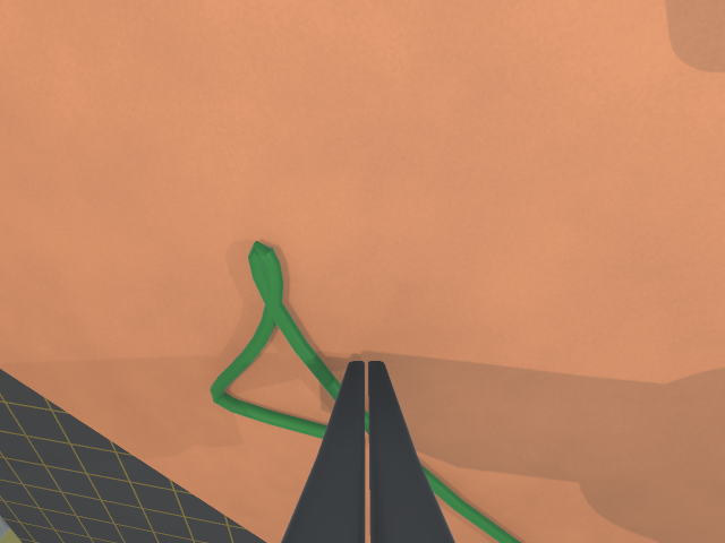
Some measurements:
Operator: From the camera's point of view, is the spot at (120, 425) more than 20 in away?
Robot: No
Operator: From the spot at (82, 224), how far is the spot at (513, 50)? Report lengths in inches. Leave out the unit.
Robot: 5
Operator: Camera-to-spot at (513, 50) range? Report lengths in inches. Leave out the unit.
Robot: 3
